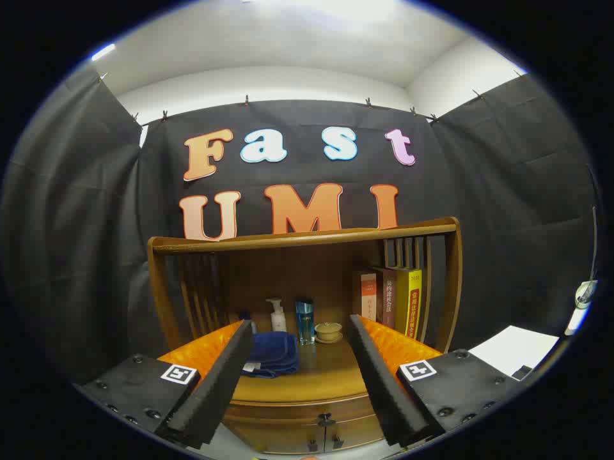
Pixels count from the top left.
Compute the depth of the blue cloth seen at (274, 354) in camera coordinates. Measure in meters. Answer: About 0.415 meters.
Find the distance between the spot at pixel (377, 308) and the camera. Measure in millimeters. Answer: About 507 millimeters.
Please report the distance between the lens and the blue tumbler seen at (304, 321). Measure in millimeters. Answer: About 567 millimeters.
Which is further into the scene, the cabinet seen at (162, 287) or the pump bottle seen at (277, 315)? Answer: The pump bottle.
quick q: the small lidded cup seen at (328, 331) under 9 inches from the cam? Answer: Nope.
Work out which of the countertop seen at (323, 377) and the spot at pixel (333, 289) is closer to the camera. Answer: The countertop seen at (323, 377).
